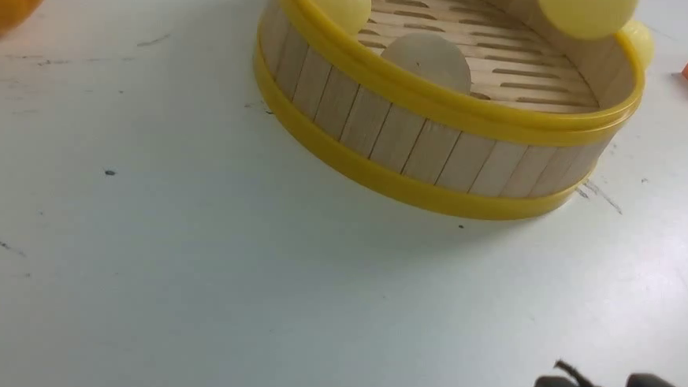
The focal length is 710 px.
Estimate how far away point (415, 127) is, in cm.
34.7
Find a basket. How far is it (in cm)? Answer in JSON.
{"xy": [486, 155], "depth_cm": 35.3}
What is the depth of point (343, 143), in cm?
37.0
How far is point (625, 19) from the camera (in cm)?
38.9
